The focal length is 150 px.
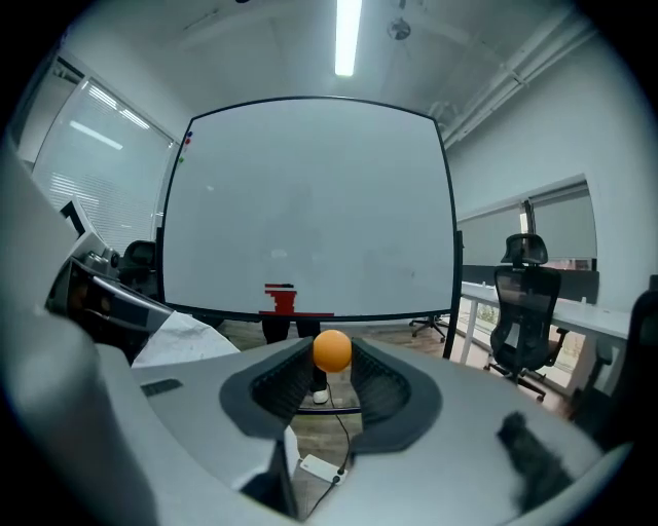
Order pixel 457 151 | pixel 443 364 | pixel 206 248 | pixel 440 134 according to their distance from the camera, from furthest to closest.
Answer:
1. pixel 457 151
2. pixel 440 134
3. pixel 206 248
4. pixel 443 364

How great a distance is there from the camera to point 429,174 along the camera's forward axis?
0.505 metres

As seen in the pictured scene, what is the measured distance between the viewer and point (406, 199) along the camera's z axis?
1.638ft

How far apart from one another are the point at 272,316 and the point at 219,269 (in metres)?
0.248

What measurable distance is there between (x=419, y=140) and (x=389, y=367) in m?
0.793

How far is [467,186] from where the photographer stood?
180.2cm

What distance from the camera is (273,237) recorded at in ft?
1.564

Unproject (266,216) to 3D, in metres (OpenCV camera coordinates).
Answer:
(-0.213, -0.150, 0.474)

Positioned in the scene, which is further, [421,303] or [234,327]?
[234,327]

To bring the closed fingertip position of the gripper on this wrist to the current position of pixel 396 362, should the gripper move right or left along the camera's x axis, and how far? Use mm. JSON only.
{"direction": "right", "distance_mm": 39}

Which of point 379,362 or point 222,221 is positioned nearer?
point 379,362

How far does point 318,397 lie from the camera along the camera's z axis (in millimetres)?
952

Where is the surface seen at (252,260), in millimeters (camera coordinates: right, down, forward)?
(-260, -6, 474)

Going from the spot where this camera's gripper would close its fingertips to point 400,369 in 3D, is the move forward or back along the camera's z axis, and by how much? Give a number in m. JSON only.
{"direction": "back", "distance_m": 0.048}

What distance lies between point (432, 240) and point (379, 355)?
563 millimetres

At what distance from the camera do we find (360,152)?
487 mm

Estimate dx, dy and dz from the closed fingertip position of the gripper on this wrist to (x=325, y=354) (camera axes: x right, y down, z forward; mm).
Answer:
(2, 17, 0)

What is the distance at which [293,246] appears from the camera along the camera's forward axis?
48.1 cm

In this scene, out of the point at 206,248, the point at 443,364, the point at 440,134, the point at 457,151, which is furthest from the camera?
the point at 457,151

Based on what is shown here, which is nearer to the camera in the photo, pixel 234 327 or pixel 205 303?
pixel 205 303

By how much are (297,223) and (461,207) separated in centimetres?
275.7

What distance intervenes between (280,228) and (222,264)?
23.9cm

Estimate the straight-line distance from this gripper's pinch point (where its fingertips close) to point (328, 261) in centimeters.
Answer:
38.5

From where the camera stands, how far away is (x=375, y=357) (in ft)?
0.257

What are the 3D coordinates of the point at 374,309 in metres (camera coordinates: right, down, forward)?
(0.143, 0.160, 0.500)

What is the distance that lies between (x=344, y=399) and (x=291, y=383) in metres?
1.313

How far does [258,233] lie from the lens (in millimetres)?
474
